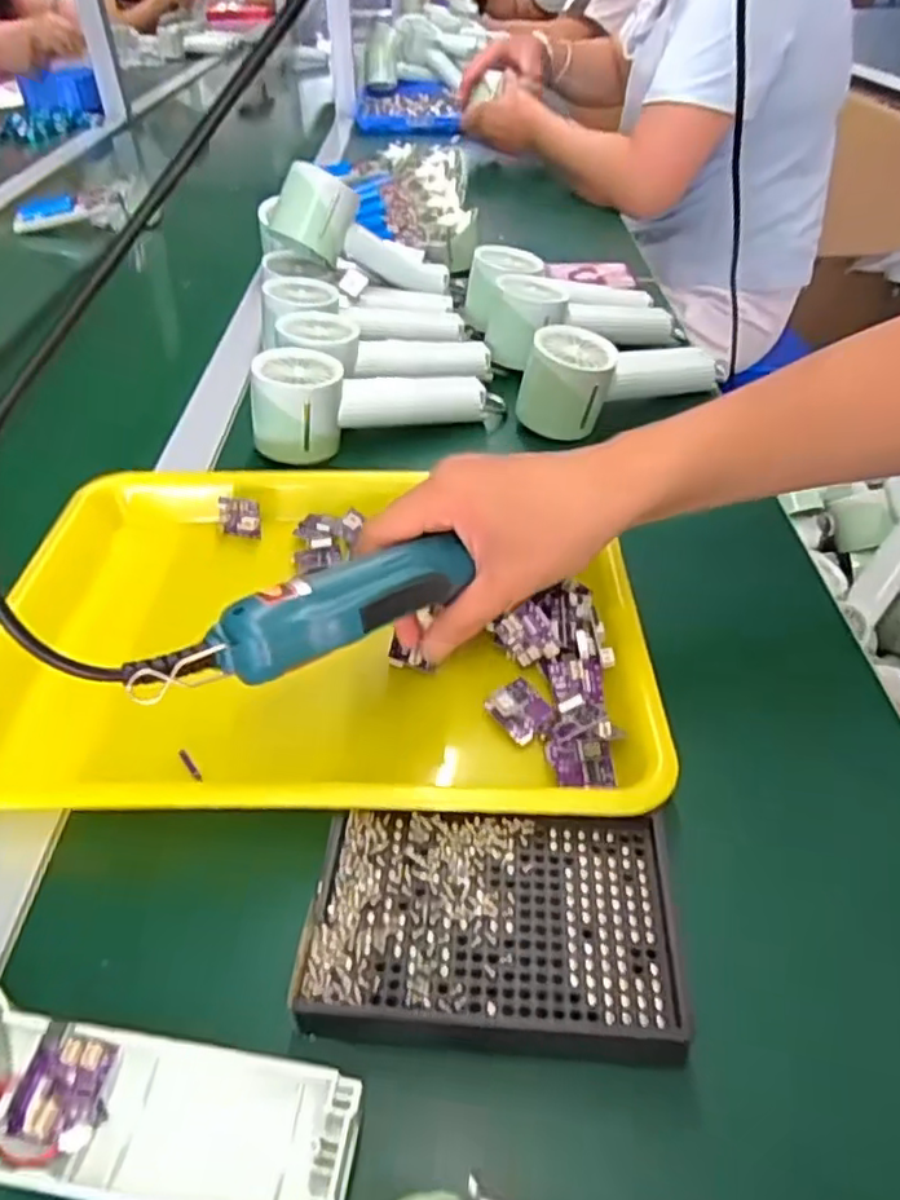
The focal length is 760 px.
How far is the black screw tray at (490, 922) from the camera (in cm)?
29.1
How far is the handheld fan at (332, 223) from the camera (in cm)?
71.8
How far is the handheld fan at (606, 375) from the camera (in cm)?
59.7
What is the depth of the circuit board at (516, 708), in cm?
37.4
